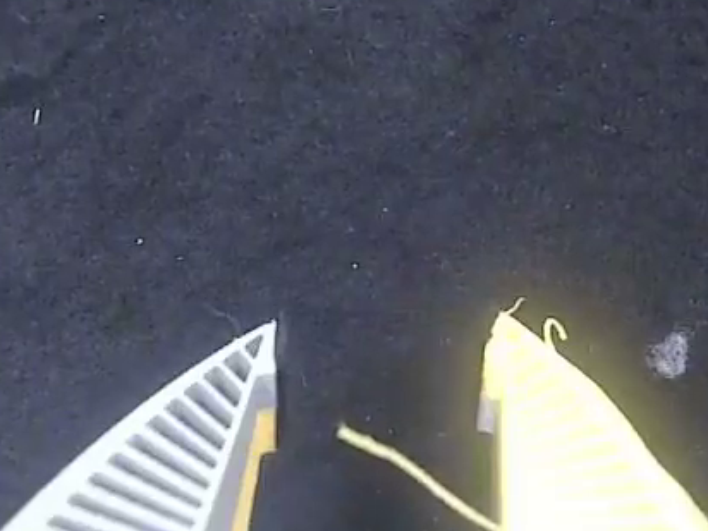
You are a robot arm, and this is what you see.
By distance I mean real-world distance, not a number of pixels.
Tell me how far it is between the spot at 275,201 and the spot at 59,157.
48 mm
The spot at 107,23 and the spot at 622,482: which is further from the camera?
That would be the spot at 107,23.
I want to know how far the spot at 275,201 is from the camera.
Looks like 178 mm.
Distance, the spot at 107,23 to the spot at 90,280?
approx 60 mm
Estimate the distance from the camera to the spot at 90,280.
169 mm or so.
